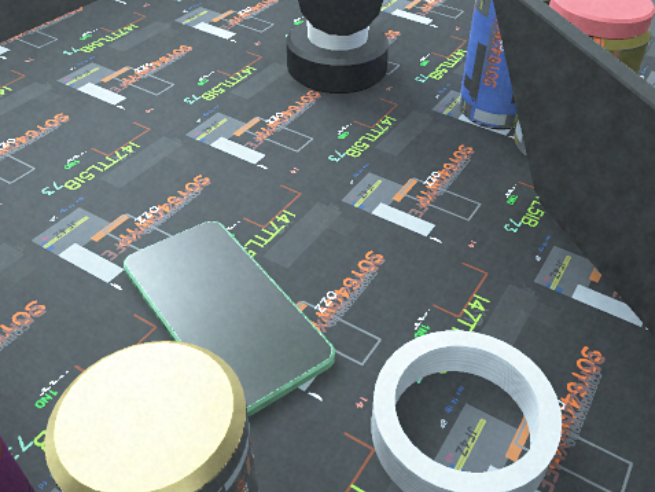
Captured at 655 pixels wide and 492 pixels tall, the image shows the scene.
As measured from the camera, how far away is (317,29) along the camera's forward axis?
0.592 metres

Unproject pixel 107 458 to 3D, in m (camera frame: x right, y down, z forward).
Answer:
(-0.070, 0.067, 0.217)

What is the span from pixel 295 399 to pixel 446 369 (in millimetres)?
89

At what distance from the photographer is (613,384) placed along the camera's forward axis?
0.380m

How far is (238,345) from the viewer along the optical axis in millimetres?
391

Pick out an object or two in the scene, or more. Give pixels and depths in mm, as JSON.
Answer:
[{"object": "phone", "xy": [230, 311], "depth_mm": 410}, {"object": "can", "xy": [158, 458], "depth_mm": 217}]

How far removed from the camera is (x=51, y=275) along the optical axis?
44.3cm

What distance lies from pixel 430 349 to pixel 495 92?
0.879 ft

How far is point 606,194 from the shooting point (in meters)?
0.360

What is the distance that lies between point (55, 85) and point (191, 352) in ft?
1.491

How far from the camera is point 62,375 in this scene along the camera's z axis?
38.6cm

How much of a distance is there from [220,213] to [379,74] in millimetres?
225

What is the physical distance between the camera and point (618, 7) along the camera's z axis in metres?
0.449

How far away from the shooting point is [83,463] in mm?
216

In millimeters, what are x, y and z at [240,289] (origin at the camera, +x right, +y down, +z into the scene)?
(-54, 27, 423)
